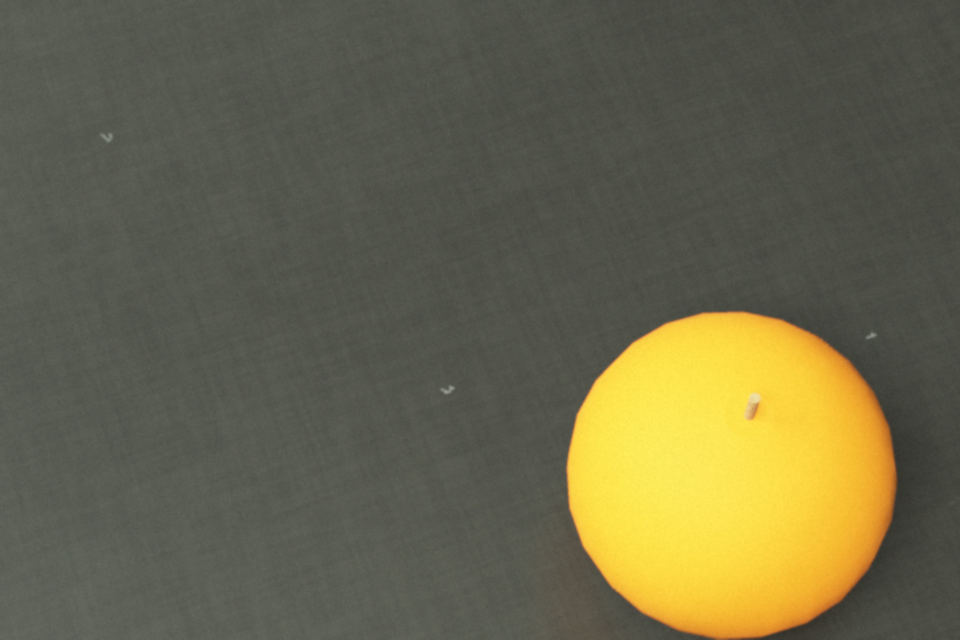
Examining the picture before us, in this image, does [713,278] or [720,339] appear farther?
[713,278]

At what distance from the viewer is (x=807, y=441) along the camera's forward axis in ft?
1.625

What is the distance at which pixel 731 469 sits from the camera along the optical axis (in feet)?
1.614

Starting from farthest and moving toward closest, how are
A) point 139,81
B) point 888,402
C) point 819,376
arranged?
1. point 139,81
2. point 888,402
3. point 819,376

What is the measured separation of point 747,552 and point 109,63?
0.246m

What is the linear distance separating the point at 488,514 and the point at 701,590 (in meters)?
0.081

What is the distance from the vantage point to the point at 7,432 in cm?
57.1

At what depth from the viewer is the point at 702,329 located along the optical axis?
0.515m

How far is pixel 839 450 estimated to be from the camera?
1.634 feet

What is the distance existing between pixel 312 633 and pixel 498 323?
0.100 meters

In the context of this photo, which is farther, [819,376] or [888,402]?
[888,402]

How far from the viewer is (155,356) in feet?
1.906

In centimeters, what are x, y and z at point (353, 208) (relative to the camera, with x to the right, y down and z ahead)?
(-3.5, -3.1, 60.1)

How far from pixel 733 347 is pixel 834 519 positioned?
0.046 metres

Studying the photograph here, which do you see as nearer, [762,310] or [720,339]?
[720,339]

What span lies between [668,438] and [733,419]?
0.016m

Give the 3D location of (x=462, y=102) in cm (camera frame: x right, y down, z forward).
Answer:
(-0.5, -6.2, 61.7)

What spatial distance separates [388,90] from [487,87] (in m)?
0.028

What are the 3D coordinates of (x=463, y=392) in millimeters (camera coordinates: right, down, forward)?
(-4, 19, 578)

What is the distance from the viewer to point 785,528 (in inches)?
19.37

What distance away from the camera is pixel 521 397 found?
0.577m

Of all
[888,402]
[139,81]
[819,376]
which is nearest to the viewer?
[819,376]

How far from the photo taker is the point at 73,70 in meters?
0.620
